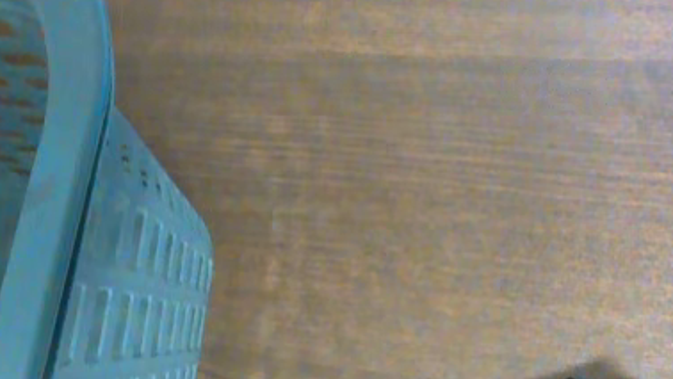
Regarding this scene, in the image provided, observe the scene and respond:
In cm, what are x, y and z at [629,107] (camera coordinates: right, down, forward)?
(20.1, -5.6, 42.4)

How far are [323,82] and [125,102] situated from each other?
0.165m

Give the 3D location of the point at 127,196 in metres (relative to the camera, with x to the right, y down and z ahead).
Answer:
(-0.081, 0.003, 0.217)

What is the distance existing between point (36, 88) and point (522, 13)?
0.345m

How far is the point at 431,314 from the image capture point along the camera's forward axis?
400 millimetres

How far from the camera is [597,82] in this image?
0.431 m

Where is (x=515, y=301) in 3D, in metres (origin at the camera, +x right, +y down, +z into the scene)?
(0.118, 0.075, 0.397)

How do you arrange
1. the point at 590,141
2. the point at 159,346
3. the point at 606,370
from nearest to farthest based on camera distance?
the point at 159,346, the point at 606,370, the point at 590,141

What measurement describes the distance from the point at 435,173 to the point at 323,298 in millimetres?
120

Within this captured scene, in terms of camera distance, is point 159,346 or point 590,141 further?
point 590,141

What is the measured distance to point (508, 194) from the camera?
41.6cm

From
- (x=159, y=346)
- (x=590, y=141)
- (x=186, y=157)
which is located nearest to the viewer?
(x=159, y=346)

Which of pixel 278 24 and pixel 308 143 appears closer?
pixel 308 143

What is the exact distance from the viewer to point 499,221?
1.352 feet

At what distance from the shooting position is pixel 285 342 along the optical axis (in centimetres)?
40.3

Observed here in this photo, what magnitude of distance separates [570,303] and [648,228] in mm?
72

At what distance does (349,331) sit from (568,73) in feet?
0.793

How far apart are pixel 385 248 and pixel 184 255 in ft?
0.493

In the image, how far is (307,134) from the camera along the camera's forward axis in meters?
0.443

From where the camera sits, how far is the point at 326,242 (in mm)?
420

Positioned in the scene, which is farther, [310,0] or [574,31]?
[310,0]

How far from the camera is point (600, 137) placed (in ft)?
1.380

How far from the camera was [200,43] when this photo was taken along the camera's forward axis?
18.69 inches
